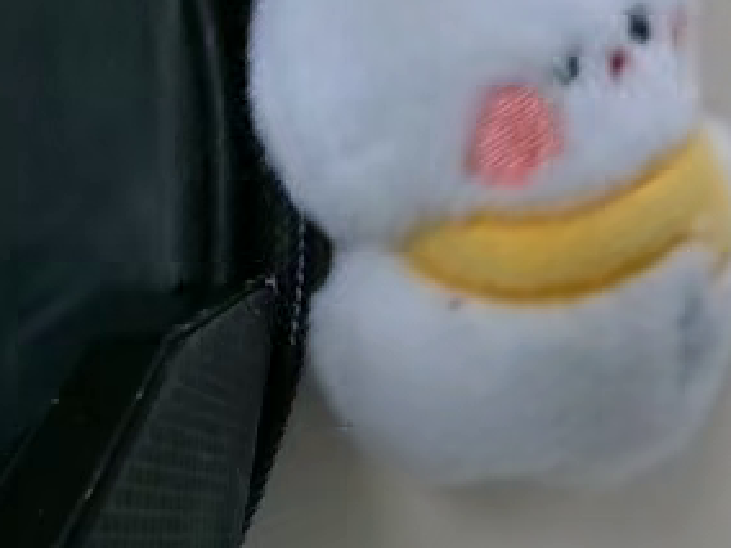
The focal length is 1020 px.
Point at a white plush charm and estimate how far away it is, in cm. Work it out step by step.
Position in the image: (513, 171)
Edges: (296, 202), (702, 109)
Span in pixels = sqrt((702 - 296)**2 + (202 - 109)**2) = 417 px
Actual span ~ 3.9 cm
Depth = focal length * actual span / span in pixels = 1020 * 3.9 / 417 = 9.5 cm
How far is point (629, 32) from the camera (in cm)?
9.0
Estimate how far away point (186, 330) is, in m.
0.082
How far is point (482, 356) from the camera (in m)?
0.095
